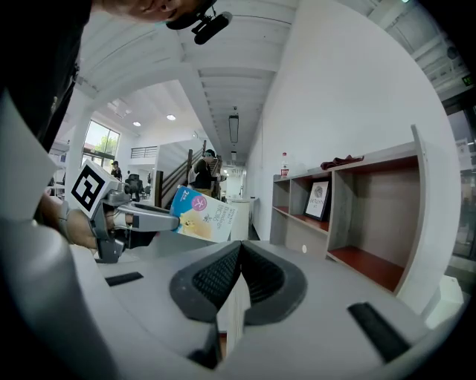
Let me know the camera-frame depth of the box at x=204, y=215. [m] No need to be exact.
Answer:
That's 0.21 m.
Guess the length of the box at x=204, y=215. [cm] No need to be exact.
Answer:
around 12 cm
